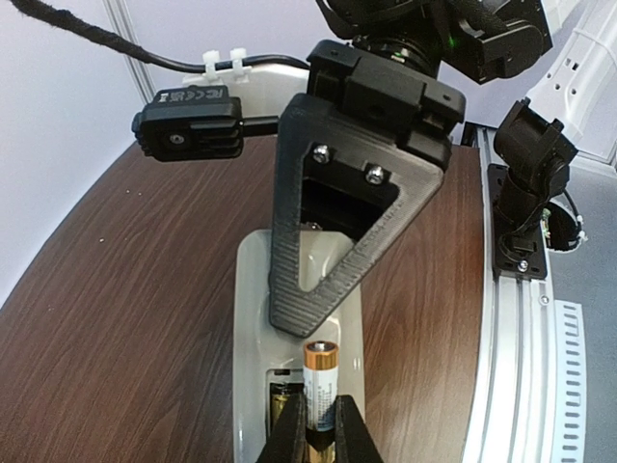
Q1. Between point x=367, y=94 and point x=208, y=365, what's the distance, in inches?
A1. 11.6 inches

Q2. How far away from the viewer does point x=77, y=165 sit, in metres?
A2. 0.541 metres

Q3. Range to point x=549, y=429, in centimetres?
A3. 21.3 centimetres

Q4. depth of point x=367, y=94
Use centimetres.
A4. 10.7 centimetres

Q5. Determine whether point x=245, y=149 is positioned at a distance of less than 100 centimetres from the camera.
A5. yes

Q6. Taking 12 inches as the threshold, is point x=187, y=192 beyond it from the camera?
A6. yes

